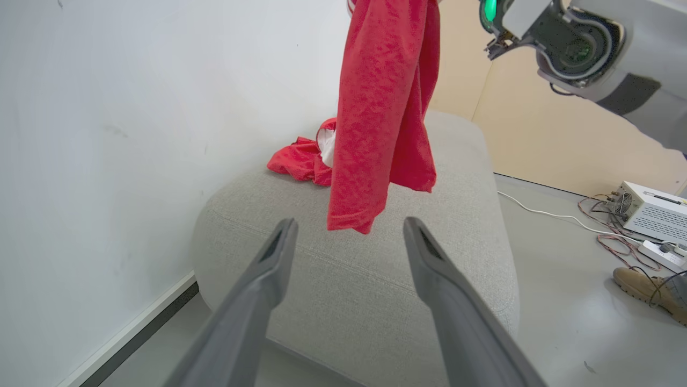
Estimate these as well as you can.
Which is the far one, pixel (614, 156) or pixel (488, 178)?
Pixel (614, 156)
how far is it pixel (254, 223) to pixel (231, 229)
4.2 cm
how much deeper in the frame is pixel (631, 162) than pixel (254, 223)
96.5 cm
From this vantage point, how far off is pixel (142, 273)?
51.4 cm
